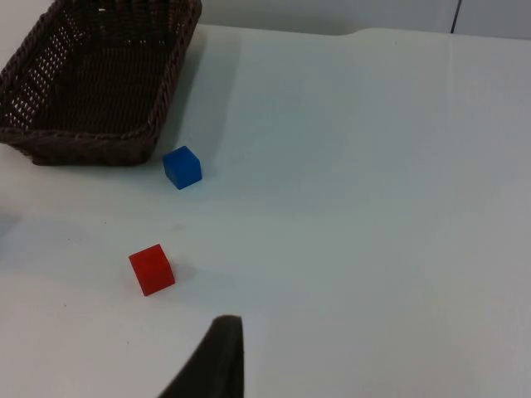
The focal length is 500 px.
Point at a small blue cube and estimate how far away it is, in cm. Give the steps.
Location: (181, 163)
Endpoints: (174, 151), (191, 184)
Size in the image = sqrt((191 - 174)**2 + (184 - 151)**2) = 37 px
True size ~ 3.9 cm
Distance = focal length * true size / size in the image = 500 * 3.9 / 37 = 52.7 cm
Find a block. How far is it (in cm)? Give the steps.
Location: (150, 263)
Endpoints: (145, 250), (160, 288)
Size in the image = sqrt((160 - 145)**2 + (288 - 250)**2) = 41 px
True size ~ 3.7 cm
Distance = focal length * true size / size in the image = 500 * 3.7 / 41 = 45.1 cm
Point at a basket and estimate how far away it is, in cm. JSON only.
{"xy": [87, 83], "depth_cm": 65.3}
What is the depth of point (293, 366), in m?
0.405
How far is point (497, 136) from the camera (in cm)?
57.4
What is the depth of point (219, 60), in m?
0.688
